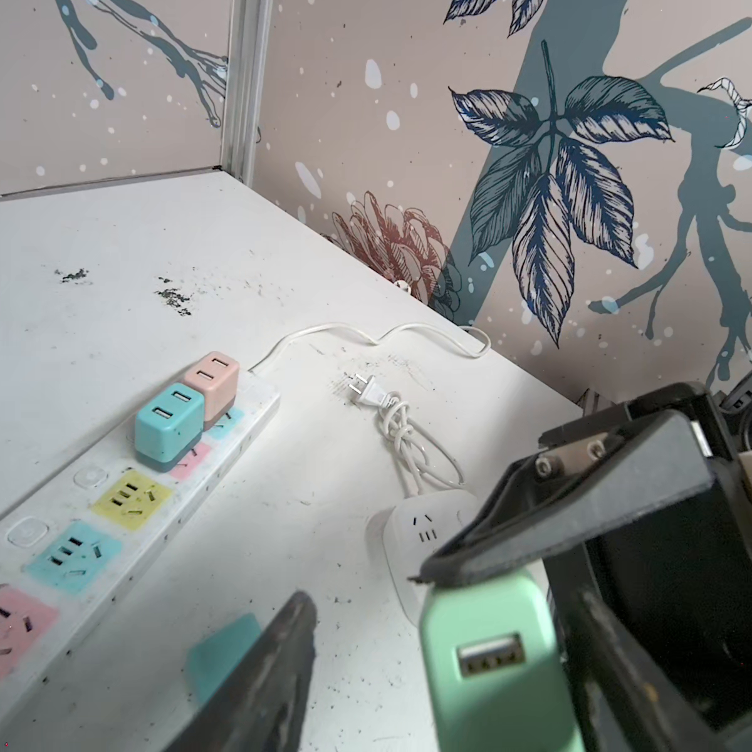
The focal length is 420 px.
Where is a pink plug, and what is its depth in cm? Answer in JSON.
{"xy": [213, 385], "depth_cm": 32.0}
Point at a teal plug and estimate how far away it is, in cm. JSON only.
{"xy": [168, 423], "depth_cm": 28.4}
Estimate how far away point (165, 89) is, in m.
0.61
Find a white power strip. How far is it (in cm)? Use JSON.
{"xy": [101, 520], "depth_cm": 27.1}
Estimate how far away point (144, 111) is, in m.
0.60
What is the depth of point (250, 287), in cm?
53.6
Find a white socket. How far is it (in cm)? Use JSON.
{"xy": [425, 520], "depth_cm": 36.6}
